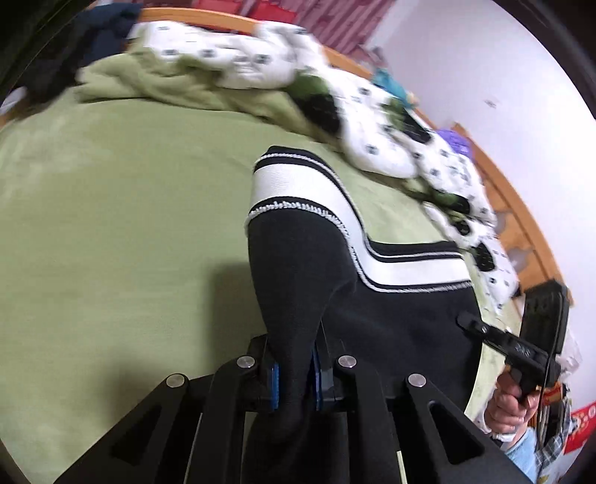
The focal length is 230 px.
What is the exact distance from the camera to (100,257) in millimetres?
194

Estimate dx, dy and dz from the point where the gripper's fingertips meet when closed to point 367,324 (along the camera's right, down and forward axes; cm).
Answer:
(5.0, 1.1, 1.6)

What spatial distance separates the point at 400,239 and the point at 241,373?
0.52 meters

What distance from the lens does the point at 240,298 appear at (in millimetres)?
256

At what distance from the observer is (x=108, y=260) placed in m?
0.20

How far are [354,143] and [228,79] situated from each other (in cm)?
36.0

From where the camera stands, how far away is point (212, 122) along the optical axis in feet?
1.37

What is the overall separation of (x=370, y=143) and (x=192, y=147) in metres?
0.45

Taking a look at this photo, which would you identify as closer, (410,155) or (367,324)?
(367,324)

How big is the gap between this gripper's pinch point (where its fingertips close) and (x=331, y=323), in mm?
28

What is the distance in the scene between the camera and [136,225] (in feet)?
0.78

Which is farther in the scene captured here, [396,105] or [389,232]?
[396,105]

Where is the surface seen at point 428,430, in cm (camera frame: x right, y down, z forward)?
(3.6, 4.6, 3.9)

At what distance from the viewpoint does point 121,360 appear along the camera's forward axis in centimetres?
15.8

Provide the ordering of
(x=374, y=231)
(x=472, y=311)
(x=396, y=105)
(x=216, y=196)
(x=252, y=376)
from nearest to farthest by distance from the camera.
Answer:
(x=252, y=376)
(x=472, y=311)
(x=216, y=196)
(x=374, y=231)
(x=396, y=105)

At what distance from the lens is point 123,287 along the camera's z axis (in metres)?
0.20

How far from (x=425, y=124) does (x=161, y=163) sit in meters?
0.82

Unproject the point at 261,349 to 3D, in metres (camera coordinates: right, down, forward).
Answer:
(-0.014, 0.038, 0.089)

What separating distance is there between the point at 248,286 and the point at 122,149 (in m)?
0.33

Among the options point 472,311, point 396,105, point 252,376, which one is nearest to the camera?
point 252,376

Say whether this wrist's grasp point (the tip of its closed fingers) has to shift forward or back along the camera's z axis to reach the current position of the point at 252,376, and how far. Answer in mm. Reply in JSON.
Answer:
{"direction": "back", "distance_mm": 56}

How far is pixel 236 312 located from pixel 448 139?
4.596ft

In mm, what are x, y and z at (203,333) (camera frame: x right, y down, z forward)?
(-93, 78, 215)

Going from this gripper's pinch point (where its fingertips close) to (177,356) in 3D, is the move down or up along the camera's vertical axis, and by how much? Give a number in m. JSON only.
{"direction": "down", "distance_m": 0.062}

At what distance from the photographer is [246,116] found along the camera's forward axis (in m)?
0.48

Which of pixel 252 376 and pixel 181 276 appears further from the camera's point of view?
pixel 181 276

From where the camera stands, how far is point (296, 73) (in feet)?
1.45
